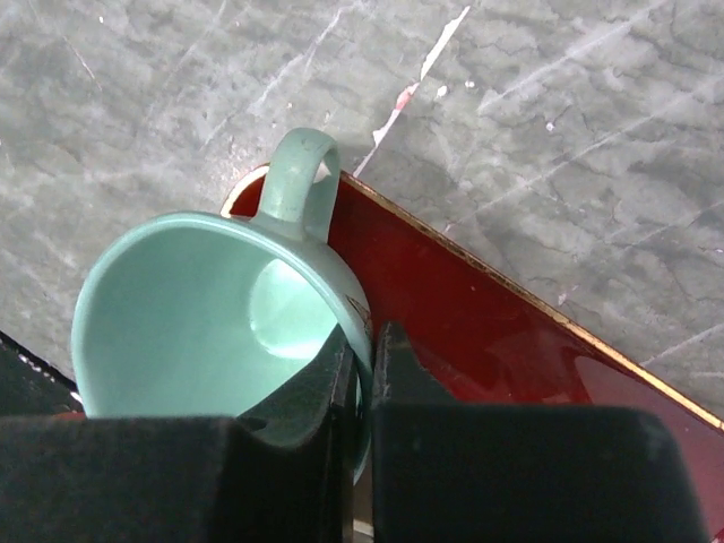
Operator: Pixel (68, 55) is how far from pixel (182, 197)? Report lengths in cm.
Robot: roughly 6.4cm
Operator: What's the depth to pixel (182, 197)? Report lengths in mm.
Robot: Roughly 190mm.
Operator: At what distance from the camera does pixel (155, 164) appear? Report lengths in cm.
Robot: The camera is 18.8cm from pixel (155, 164).
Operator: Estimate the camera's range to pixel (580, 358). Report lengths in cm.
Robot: 17.2cm from the camera.
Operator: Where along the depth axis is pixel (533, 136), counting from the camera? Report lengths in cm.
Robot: It's about 15.5cm away.
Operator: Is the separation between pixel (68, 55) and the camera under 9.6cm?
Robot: no
